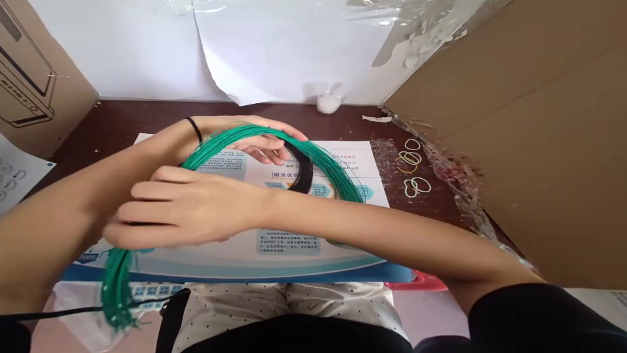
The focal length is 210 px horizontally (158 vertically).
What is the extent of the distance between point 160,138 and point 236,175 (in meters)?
0.144

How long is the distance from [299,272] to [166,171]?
23.1 centimetres

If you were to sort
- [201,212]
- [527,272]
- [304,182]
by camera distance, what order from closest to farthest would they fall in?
[201,212]
[527,272]
[304,182]

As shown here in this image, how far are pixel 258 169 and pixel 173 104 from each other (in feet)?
0.919

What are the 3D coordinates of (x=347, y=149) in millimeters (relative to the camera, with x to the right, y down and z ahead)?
(60, -69, 400)

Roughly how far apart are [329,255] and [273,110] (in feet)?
1.199

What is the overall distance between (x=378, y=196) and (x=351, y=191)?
0.044m

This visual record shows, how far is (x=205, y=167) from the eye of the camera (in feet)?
1.081

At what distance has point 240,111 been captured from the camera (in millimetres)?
438

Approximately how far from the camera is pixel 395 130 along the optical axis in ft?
1.493

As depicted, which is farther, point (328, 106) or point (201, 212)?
point (328, 106)

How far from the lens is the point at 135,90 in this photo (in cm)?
34.5

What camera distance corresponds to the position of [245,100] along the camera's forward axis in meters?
0.370

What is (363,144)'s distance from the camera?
0.408 meters

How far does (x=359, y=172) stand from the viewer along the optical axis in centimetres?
37.8

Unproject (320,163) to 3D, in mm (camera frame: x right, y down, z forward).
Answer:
(10, -29, 348)

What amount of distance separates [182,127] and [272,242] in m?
0.221

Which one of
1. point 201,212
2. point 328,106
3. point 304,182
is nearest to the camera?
point 201,212

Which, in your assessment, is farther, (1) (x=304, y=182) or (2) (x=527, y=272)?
(1) (x=304, y=182)

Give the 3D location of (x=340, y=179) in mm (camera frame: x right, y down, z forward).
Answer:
(40, 5, 352)

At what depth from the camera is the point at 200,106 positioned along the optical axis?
41.7cm

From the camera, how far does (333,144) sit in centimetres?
39.9
